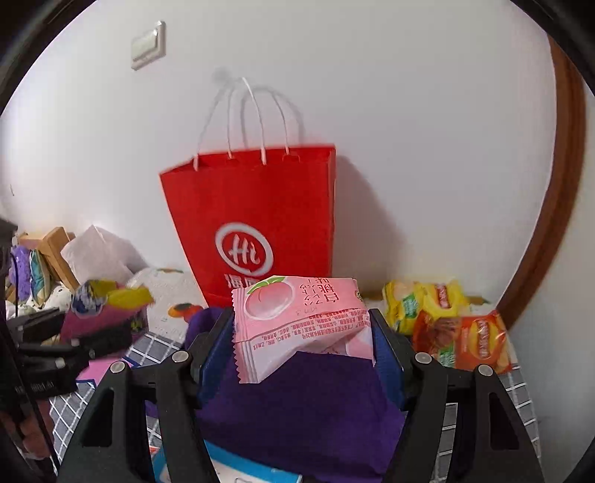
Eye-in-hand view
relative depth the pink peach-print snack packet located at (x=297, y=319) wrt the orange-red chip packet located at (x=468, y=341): -16.2 centimeters.
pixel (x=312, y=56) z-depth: 23.2 centimeters.
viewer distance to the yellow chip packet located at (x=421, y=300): 34.0 centimeters.
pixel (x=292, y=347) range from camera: 8.6 centimeters.
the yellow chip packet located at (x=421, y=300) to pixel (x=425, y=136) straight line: 26.3 centimeters.
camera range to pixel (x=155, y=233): 46.8 centimeters.
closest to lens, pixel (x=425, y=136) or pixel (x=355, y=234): Pixel (x=425, y=136).
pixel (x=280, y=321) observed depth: 9.3 centimeters.
